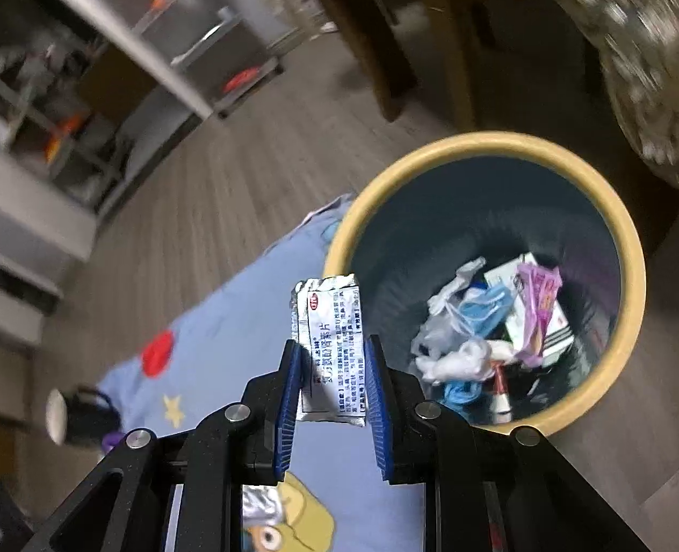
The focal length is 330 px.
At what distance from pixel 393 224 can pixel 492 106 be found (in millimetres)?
502

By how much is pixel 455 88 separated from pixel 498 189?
185mm

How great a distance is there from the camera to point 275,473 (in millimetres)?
64

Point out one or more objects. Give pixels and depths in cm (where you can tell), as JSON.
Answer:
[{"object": "blue cartoon-print cloth", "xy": [226, 343], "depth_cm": 35.5}, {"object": "silver foil sachet", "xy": [331, 348], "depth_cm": 12.2}, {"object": "black mug", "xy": [84, 415], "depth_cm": 35.2}, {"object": "yellow-rimmed trash bin", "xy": [629, 257]}]

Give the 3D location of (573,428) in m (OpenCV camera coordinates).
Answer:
(0.314, 0.206, 0.327)

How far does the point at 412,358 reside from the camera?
0.375 m

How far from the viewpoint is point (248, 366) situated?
325mm

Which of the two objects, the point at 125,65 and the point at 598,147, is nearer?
the point at 598,147

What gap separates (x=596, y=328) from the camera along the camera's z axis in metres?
0.255

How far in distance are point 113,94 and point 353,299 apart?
11.617 ft

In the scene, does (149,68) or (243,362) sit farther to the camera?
(149,68)

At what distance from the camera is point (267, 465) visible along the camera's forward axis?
0.064 metres

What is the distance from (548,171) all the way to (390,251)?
0.586 ft

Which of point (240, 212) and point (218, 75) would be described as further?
point (218, 75)

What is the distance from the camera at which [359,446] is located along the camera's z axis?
9.31 inches

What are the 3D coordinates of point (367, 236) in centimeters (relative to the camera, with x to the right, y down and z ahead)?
(2.6, -3.6, 30.6)

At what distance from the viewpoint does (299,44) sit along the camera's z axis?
3.992ft

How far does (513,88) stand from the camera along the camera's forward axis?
58.5 centimetres
